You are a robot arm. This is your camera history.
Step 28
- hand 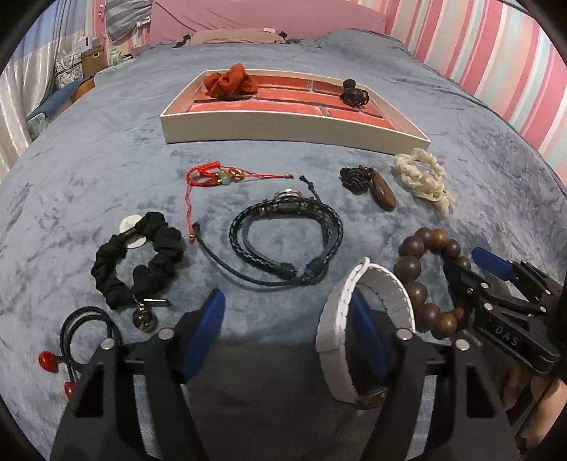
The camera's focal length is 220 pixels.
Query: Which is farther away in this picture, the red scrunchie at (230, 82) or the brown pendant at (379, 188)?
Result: The red scrunchie is more distant.
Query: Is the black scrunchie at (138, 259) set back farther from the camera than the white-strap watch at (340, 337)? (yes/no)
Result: yes
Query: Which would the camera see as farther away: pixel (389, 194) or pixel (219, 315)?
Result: Pixel (389, 194) is farther.
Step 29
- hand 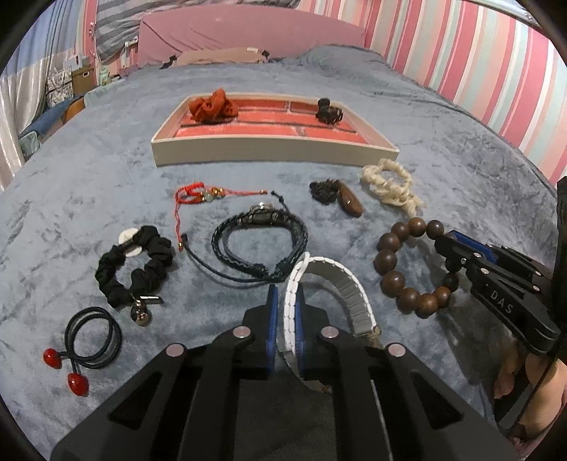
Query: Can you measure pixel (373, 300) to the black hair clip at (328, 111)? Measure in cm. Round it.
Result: Estimated: 36 cm.
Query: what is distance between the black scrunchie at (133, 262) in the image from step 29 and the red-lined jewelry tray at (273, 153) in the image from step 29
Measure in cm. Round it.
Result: Looks like 19 cm.
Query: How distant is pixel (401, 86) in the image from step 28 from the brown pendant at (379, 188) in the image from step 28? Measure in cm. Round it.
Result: That's roughly 75 cm.
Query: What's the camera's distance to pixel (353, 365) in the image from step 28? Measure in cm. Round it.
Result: Looks like 10 cm.
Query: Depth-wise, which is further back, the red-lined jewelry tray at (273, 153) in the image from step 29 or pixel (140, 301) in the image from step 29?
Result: The red-lined jewelry tray at (273, 153) in the image from step 29 is the farther one.
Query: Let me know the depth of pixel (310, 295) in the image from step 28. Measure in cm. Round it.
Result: 12 cm, roughly.
